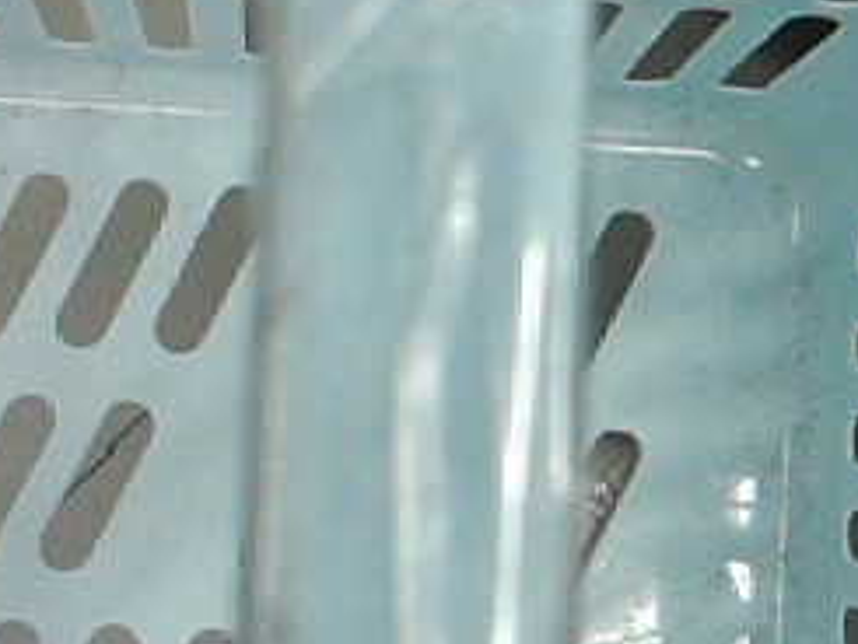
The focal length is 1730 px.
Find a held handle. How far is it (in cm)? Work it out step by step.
Position in the image: (421, 467)
Edge pixels: (254, 421), (579, 430)
Apparent size = sqrt((579 - 254)^2 + (430 - 421)^2) = 325 px
Actual size ≈ 1.5 cm
Depth = focal length * actual size / apparent size = 1730 * 1.5 / 325 = 8.0 cm
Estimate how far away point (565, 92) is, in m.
0.078
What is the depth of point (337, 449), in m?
0.076
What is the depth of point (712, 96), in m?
0.296
